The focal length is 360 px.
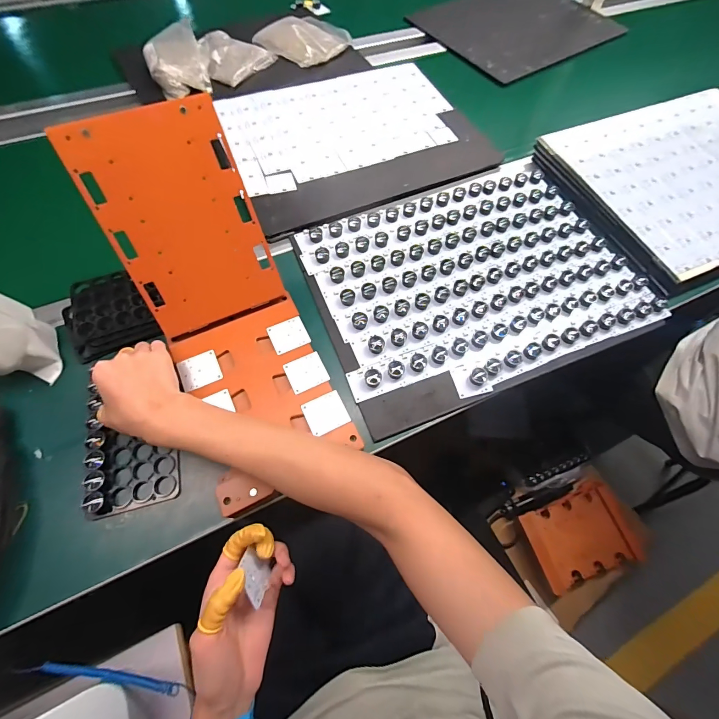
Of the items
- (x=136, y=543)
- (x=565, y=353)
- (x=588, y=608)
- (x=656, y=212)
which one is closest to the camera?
(x=136, y=543)

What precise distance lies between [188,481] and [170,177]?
349 mm

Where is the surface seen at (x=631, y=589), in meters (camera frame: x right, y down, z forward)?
(0.740, 0.625, 0.969)

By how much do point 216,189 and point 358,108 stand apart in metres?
0.463

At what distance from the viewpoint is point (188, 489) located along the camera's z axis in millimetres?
429

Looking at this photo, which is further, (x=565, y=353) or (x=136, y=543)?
(x=565, y=353)

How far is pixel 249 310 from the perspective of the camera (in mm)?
496

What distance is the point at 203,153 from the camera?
0.404 meters

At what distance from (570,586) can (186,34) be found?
147.6 cm

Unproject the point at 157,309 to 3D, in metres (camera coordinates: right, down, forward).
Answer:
(-0.248, -0.062, 0.446)

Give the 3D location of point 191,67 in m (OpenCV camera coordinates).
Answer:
(-0.340, -0.592, 0.726)

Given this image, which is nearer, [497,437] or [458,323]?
[458,323]

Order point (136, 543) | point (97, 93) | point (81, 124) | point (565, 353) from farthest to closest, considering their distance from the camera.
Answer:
point (97, 93) > point (565, 353) > point (136, 543) > point (81, 124)

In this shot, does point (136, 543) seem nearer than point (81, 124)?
No

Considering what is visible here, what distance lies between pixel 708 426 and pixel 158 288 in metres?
0.926

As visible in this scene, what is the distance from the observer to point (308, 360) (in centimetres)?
46.7

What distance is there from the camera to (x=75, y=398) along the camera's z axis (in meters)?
0.485

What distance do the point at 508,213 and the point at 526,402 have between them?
55.8 cm

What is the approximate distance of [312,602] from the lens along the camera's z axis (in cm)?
49.6

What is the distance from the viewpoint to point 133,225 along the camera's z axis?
40.5cm

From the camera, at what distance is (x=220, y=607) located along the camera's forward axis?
29.6cm

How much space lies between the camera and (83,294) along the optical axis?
509mm

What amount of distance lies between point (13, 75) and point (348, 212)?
48.03 inches
